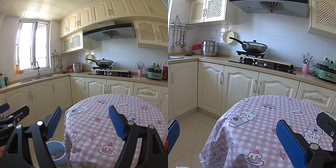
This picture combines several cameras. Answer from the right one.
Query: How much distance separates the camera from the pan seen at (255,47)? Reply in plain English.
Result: Roughly 1.39 m from the viewpoint.
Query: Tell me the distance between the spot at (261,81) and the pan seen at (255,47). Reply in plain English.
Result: Estimated: 0.44 m.
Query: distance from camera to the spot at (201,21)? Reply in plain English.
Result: Depth: 1.59 m.
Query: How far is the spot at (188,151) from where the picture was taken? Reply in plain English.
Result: Approximately 0.92 m.
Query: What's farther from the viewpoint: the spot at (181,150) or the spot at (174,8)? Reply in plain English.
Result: Probably the spot at (174,8).
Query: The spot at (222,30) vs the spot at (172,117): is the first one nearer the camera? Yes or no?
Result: no
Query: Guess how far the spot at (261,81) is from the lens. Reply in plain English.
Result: Close to 1.20 m.
